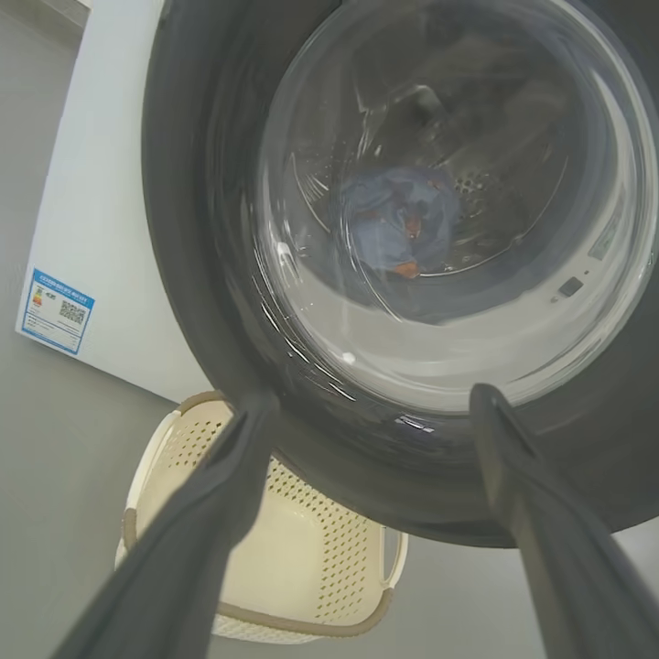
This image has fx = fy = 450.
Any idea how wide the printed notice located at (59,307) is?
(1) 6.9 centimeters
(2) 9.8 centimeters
(1)
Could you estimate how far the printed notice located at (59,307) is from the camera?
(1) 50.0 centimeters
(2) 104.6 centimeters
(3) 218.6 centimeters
(1)
